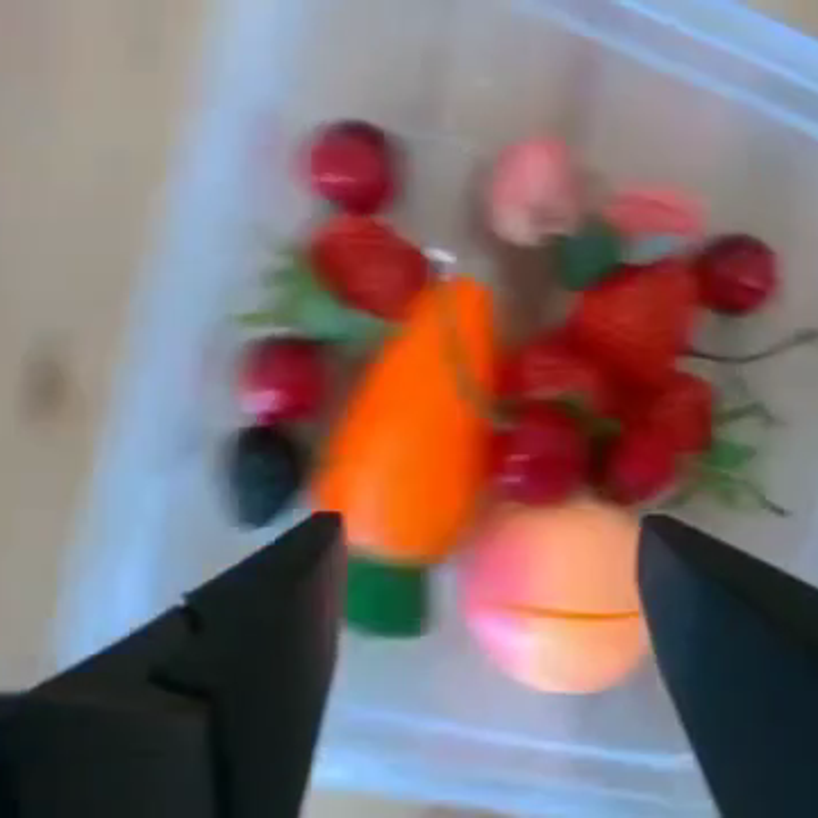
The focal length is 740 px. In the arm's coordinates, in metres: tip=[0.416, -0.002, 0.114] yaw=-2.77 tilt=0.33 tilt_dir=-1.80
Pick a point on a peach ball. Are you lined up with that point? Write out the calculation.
Peach ball: pixel (557, 596)
Spot straight below the gripper: (423, 481)
Error right in the picture ~ 0.031 m
Error up in the picture ~ -0.027 m
Picture right, in the arm's axes = (cos(yaw), sin(yaw)) = (cos(-2.77), sin(-2.77)) = (-0.932, -0.363)
Picture up, in the arm's axes = (-sin(yaw), cos(yaw)) = (0.363, -0.932)
Move = error right * picture right + error up * picture up = 0.031 * (-0.932, -0.363) + (-0.027) * (0.363, -0.932) = (-0.039, 0.014) m
New position = tip + move = (0.416, -0.002) + (-0.039, 0.014) = (0.377, 0.012) m
Distance to move = sqrt((-0.039)**2 + 0.014**2) = 0.041 m
Lined up (within 0.02 m)? 0.041 >= 0.02, so no
